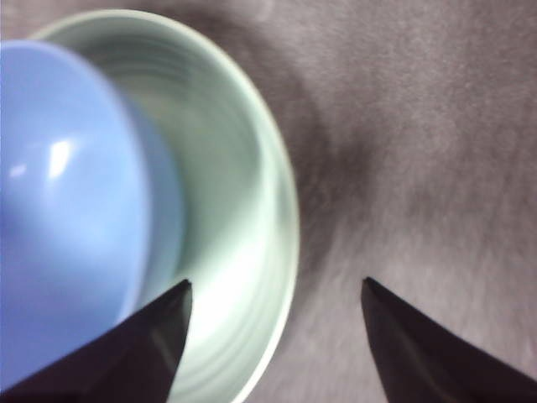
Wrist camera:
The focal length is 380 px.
<question>How far apart are the jaw tips and the bowl at (92, 201)? No need to be exact.</question>
<answer>Around 13 centimetres, I'd say.</answer>
